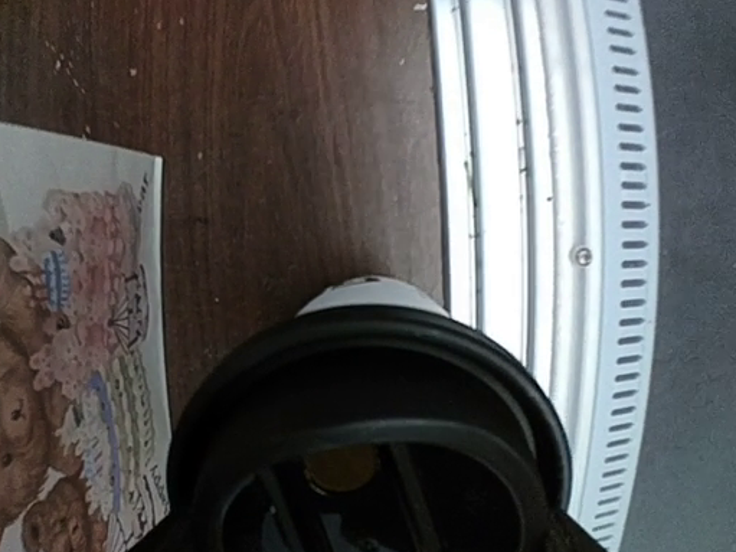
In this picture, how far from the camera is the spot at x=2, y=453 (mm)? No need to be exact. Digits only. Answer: 99
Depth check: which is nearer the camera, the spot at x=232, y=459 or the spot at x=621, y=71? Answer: spot at x=232, y=459
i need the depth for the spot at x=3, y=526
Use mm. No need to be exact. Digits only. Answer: 93
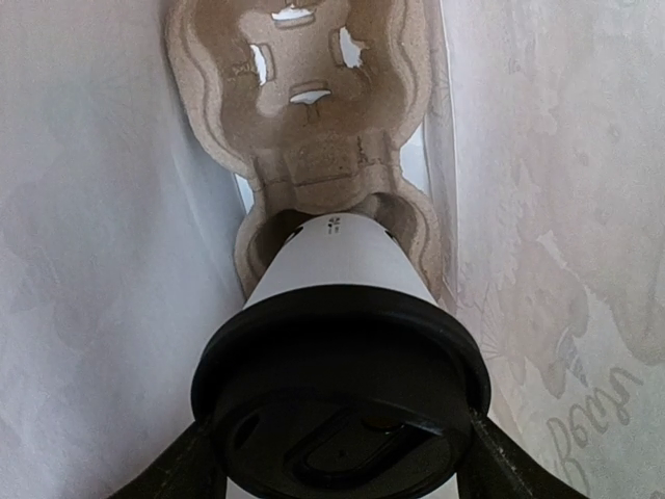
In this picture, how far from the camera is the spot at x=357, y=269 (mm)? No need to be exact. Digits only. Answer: 99
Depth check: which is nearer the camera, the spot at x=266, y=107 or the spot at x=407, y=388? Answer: spot at x=407, y=388
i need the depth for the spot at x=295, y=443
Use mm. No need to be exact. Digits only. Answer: 79
